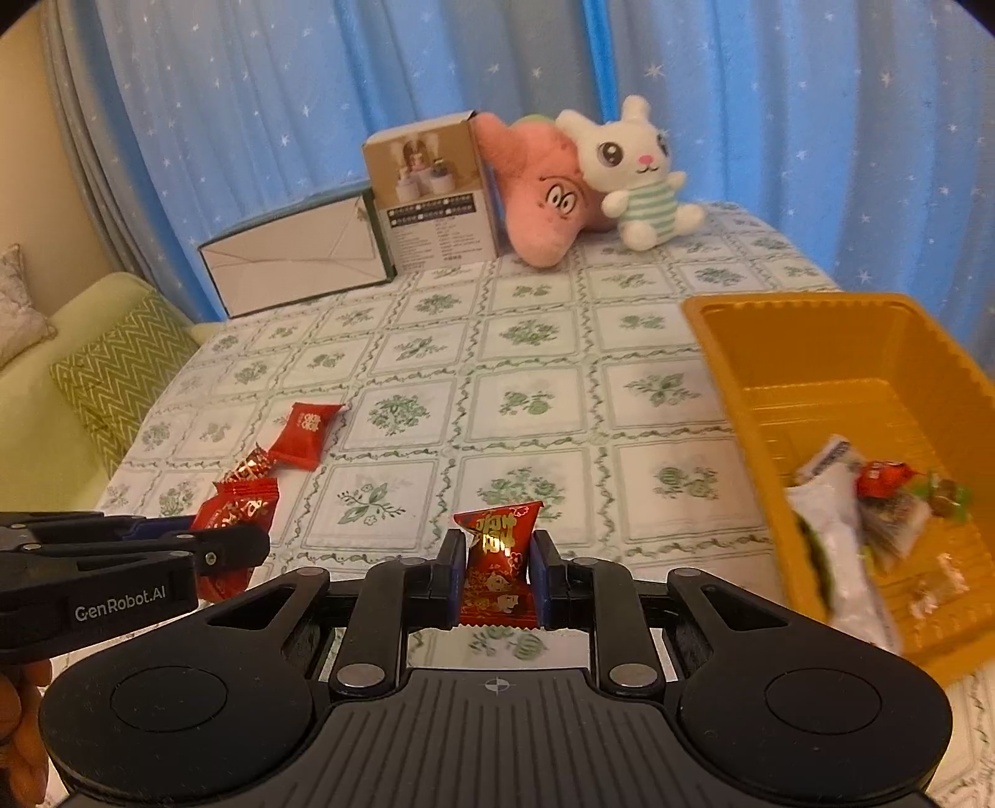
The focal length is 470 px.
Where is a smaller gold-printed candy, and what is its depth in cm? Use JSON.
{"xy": [498, 560], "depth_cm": 13.3}
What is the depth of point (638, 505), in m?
0.258
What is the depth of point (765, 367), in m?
0.295
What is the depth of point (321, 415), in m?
0.350
